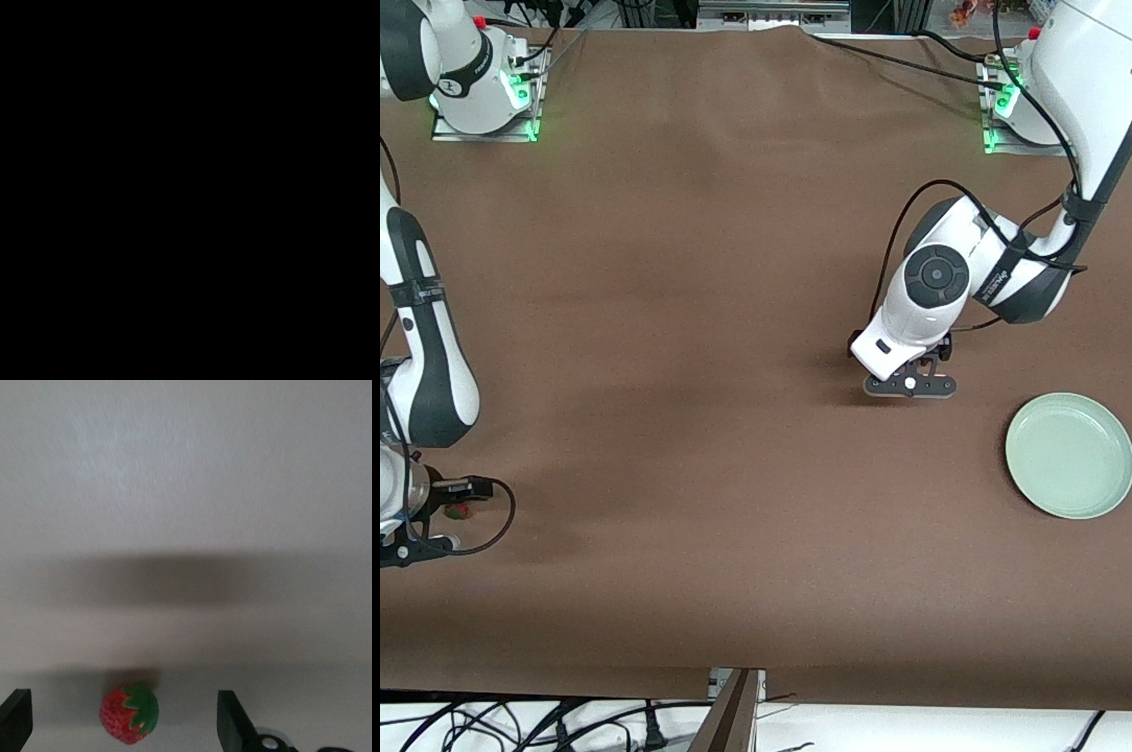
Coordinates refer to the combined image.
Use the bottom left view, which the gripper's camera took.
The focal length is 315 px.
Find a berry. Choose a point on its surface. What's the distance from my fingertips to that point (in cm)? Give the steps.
Where the fingertips would meet: at (125, 696), depth: about 16.4 cm
Berry: at (129, 713), depth: about 16.3 cm
Forward = object depth - fingertip depth = 16.3 - 16.4 = -0.1 cm
Right of the fingertips: about 0.2 cm
Down from the fingertips: about 0.8 cm
Total distance = sqrt(forward^2 + right^2 + down^2) = sqrt((-0.1)^2 + 0.2^2 + 0.8^2) = 0.8 cm
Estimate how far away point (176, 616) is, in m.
0.17
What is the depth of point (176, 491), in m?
0.16
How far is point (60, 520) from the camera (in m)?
0.17
